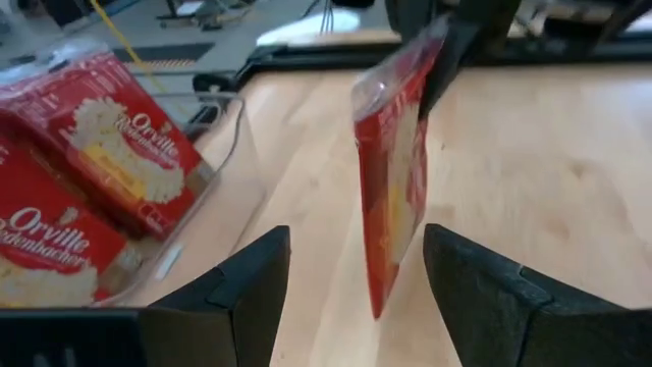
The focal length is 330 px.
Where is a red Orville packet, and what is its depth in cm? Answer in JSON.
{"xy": [73, 97], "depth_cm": 27.9}
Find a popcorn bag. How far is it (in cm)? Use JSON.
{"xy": [71, 263], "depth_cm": 25.3}
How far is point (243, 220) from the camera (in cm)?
34.3
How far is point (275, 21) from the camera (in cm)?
352.1
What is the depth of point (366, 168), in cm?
13.3
